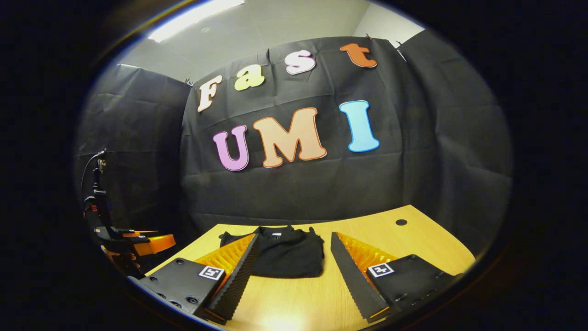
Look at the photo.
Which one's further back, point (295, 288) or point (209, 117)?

point (209, 117)

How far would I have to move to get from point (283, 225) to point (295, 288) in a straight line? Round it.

around 56cm

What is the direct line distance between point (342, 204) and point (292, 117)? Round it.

around 57cm

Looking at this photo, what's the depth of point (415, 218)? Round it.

around 46cm

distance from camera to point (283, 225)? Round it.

around 85cm

